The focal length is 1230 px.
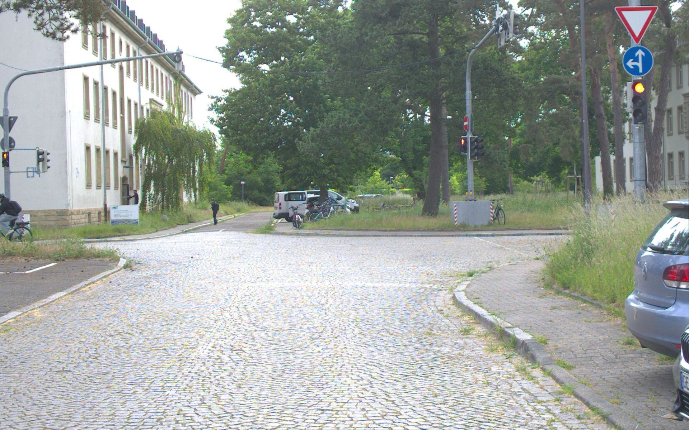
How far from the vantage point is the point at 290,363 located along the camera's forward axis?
1106 centimetres

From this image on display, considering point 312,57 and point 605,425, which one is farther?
point 312,57

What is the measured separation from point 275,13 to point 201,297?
49.0 m

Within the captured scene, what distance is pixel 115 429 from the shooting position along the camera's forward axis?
807 cm

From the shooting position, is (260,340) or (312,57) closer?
(260,340)

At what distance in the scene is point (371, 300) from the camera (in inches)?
694

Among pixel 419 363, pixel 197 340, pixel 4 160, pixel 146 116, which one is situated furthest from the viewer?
pixel 146 116

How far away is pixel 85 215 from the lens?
189 ft

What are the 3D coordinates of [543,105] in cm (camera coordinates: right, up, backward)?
(859, 446, -5235)

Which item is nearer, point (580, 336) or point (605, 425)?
point (605, 425)

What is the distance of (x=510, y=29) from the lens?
130 feet

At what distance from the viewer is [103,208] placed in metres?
62.4

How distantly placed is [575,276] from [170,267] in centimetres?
1195

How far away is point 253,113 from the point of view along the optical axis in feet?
217

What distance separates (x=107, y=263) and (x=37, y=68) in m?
31.5

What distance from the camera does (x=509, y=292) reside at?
17.6 m

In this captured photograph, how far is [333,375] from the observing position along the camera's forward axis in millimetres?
10289

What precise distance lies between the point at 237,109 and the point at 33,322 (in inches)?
1984

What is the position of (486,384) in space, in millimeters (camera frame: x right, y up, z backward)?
(1168, -1399, -9932)

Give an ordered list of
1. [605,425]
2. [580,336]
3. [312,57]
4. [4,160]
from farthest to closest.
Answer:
[312,57], [4,160], [580,336], [605,425]

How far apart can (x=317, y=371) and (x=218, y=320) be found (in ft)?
15.0

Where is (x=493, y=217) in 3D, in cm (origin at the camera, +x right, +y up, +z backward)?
(557, -26, -4539)

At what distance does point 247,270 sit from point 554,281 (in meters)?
7.28
